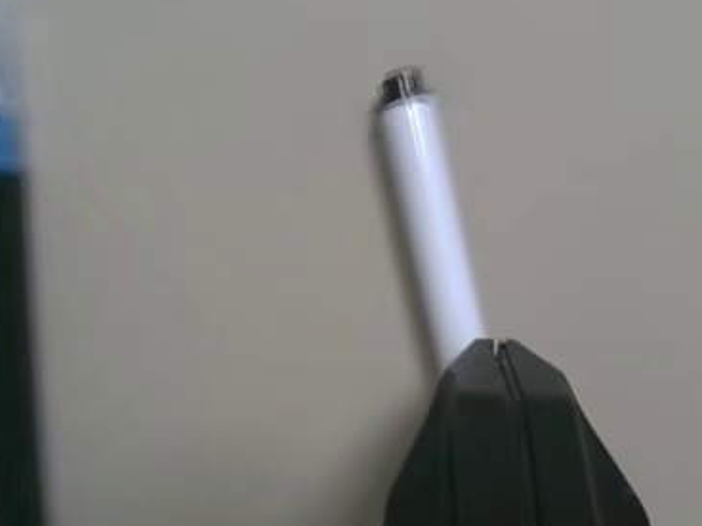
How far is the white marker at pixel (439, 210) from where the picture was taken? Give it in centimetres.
roughly 14.5 centimetres
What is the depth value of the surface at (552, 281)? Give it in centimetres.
roughly 14.5 centimetres
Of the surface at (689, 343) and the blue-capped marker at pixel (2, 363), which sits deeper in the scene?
the blue-capped marker at pixel (2, 363)
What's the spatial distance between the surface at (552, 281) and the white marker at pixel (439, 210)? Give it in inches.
roughly 1.0 inches
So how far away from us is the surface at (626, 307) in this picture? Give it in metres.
roughly 0.141 metres
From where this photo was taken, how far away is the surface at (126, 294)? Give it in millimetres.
roughly 167 millimetres
